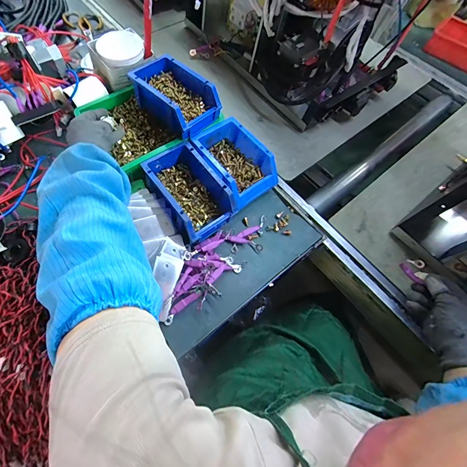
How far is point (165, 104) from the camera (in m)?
0.534
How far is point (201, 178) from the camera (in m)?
0.493
